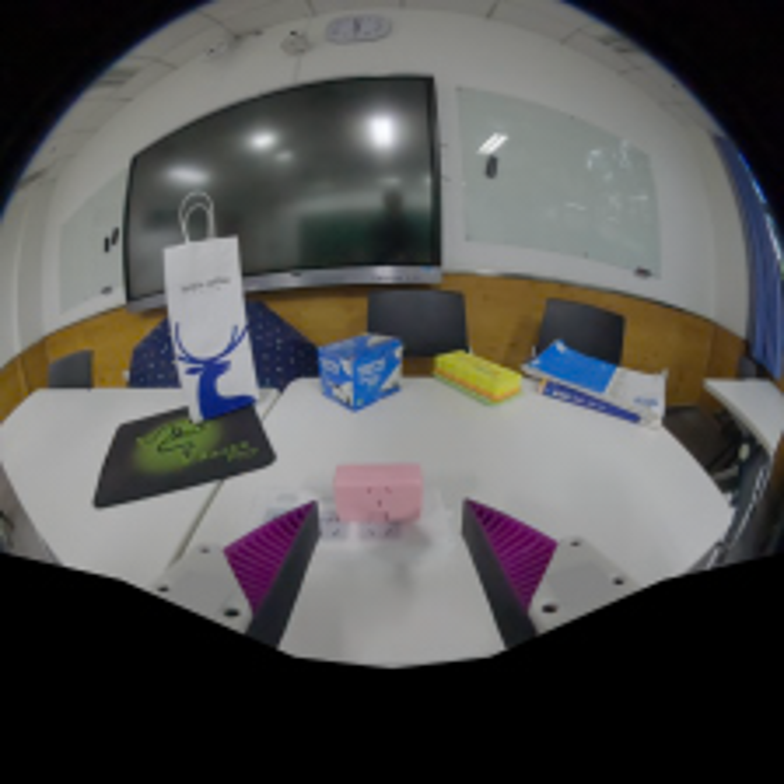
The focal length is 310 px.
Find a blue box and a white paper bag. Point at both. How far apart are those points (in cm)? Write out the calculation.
Blue box: at (362, 372), depth ≈ 46.5 cm
White paper bag: at (208, 323), depth ≈ 40.0 cm
Difference in the image plane ≈ 24.8 cm
Depth difference = 46.5 - 40.0 = 6.5 cm
Straight-line distance = sqrt(difference in the image plane^2 + depth difference^2) = sqrt(24.8^2 + 6.5^2) = 25.6 cm
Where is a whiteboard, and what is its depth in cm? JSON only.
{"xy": [561, 183], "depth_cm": 117.2}
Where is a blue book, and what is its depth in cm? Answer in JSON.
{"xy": [561, 362], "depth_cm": 59.1}
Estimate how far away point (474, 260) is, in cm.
141.5
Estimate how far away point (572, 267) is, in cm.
140.2
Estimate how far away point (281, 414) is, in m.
0.475
